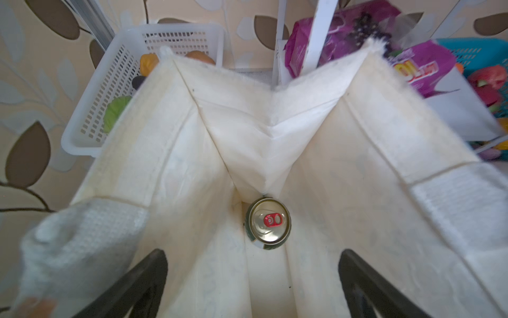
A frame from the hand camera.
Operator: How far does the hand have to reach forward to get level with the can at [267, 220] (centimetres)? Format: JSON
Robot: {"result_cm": 11.3}
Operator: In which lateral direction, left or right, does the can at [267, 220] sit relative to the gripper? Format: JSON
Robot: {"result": "right"}
